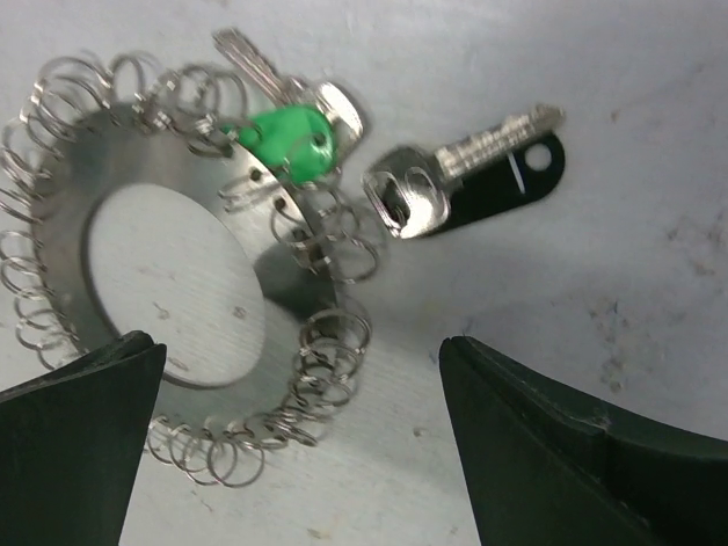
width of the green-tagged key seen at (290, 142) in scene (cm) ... 2.7
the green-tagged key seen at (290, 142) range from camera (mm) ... 150
